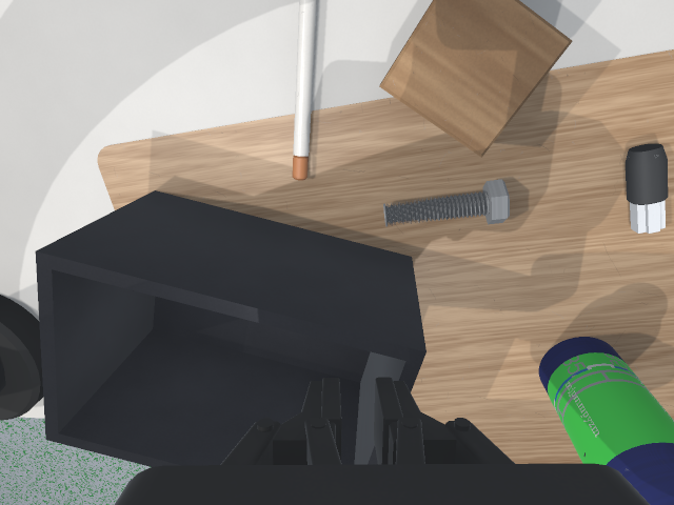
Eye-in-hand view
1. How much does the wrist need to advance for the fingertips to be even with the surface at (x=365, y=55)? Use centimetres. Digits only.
6.9
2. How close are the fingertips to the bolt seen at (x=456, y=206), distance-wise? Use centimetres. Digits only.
10.5
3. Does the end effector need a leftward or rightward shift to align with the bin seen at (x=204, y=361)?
left
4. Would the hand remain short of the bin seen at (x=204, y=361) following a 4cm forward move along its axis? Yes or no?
Yes
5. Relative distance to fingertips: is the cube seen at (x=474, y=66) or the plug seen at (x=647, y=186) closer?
cube
